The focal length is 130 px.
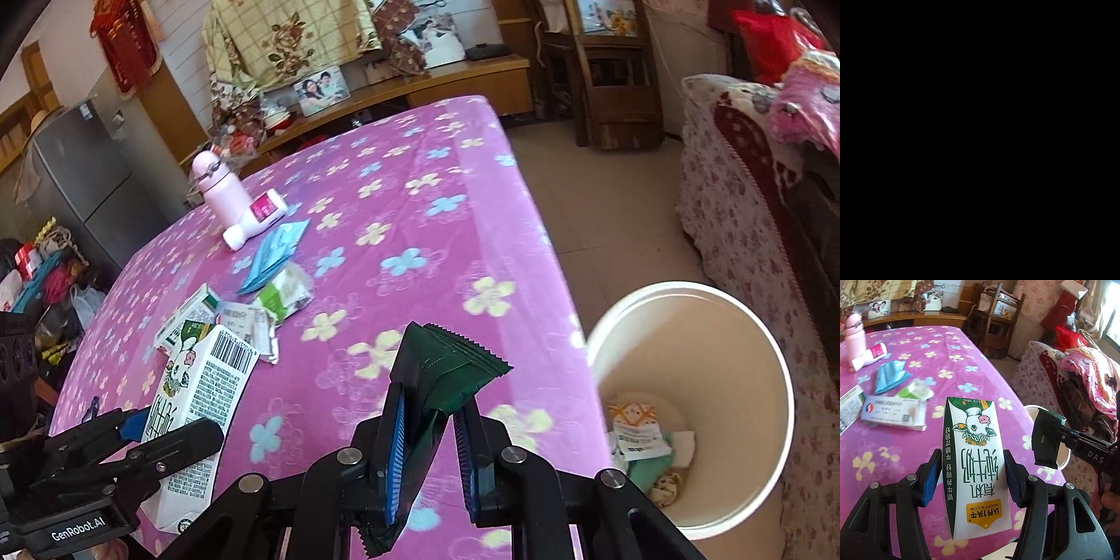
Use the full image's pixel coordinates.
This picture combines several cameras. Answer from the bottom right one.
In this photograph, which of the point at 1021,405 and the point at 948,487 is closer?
the point at 948,487

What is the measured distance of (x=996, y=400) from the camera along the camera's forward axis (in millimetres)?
312

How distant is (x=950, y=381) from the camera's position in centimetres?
30.4

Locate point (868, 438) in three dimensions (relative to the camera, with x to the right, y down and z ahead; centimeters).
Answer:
(-18.6, 3.1, 16.4)

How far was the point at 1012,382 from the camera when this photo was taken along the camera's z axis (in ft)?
3.646

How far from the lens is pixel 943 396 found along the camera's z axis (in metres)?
0.269

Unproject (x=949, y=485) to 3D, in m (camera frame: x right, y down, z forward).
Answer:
(-0.021, 0.047, 0.085)

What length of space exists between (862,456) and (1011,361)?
5.740 feet

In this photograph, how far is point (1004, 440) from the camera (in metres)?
0.247

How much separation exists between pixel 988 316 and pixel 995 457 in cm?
144.7

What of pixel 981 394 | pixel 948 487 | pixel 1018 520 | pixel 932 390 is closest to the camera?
pixel 948 487

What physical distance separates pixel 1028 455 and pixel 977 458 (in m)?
0.181

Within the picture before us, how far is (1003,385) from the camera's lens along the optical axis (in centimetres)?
35.8

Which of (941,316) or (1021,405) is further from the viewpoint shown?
(941,316)

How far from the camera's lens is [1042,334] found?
127.8 cm

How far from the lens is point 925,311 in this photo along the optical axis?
3.396 feet

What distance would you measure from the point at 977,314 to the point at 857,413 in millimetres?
1564
